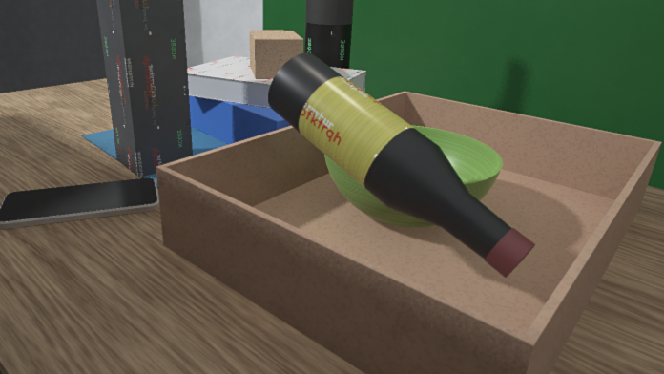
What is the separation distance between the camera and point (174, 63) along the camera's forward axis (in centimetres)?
52.8

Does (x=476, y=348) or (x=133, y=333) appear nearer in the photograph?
(x=476, y=348)

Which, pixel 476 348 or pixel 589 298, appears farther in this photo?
pixel 589 298

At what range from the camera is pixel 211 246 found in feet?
1.224

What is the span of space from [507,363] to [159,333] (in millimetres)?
216

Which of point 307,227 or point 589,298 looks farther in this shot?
point 307,227

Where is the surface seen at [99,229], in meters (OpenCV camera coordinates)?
(-0.217, 0.040, 0.439)

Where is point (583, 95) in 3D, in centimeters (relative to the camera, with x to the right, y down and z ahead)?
(44.1, -16.1, 88.2)

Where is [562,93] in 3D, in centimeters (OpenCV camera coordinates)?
(41.4, -16.9, 90.2)

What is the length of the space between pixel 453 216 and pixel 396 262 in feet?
0.295

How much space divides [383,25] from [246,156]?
73.4 cm

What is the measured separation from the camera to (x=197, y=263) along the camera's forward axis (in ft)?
1.291

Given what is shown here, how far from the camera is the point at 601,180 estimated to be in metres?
0.561

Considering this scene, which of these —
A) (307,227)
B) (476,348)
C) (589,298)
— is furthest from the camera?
(307,227)

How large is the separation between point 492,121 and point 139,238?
17.15 inches

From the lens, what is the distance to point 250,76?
2.109 ft

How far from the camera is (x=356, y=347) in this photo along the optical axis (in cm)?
30.3

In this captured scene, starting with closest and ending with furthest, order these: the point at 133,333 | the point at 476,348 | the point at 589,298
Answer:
the point at 476,348
the point at 133,333
the point at 589,298

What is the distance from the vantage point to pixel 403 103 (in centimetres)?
67.9

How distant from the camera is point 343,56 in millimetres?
778

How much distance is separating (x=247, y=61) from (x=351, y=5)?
0.185m

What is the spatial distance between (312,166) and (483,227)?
257 millimetres

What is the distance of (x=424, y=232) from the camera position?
1.528 feet
